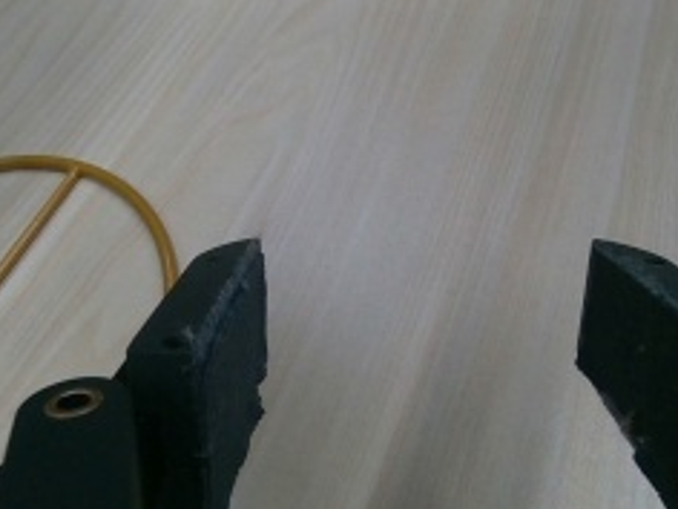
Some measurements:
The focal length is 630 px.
[INFO] farther-by the surface at (173,90) vs the surface at (116,427): 19.9 centimetres
[INFO] more distant of the surface at (127,171) / the surface at (303,461): The surface at (127,171)
[INFO] viewer distance to the surface at (53,125): 26.4 centimetres
[INFO] proximity winner the surface at (616,441) vs the surface at (308,217): The surface at (616,441)
